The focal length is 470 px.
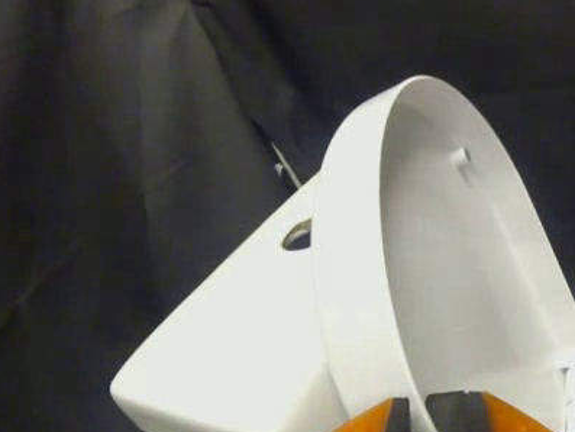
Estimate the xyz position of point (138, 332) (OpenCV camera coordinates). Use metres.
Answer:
(-0.322, 0.265, 0.926)

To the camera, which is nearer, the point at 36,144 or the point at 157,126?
the point at 36,144

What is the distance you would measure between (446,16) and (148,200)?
2.314 ft

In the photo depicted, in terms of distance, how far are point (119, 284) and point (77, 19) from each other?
0.60 meters

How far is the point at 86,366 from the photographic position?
2.789 feet

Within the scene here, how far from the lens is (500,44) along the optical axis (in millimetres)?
768

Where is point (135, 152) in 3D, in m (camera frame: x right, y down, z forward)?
(-0.313, -0.140, 0.919)

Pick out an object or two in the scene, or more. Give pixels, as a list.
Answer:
- white tank (238, 357)

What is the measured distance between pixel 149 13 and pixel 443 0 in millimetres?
608

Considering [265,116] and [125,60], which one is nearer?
[125,60]

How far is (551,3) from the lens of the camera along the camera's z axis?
0.67 metres

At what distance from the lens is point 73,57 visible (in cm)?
82.6

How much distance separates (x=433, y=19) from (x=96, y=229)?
0.79 metres

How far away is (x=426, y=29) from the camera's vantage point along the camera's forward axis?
32.36 inches

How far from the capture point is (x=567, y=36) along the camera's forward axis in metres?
0.69

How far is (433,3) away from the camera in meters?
0.78

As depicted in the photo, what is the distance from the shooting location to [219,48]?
1.00 meters
